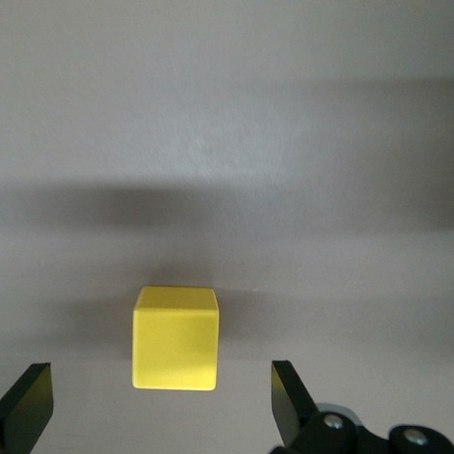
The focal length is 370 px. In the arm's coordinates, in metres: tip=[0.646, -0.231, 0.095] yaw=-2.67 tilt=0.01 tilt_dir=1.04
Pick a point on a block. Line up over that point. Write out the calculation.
Block: pixel (174, 337)
Going straight down, the gripper lands at: (167, 324)
Gap right in the picture ≈ 0.005 m
Gap up in the picture ≈ -0.008 m
Picture right, in the arm's axes = (cos(yaw), sin(yaw)) = (cos(-2.67), sin(-2.67)) = (-0.891, -0.454)
Picture up, in the arm's axes = (-sin(yaw), cos(yaw)) = (0.454, -0.891)
Move = gap right × picture right + gap up × picture up = 0.005 × (-0.891, -0.454) + (-0.008) × (0.454, -0.891) = (-0.008, 0.005) m
Target = tip + move = (0.646, -0.231) + (-0.008, 0.005) = (0.638, -0.226) m
Length of the move = √((-0.008)² + 0.005²) = 0.009 m
Lined up already (within 0.02 m)? 0.009 < 0.02, so yes
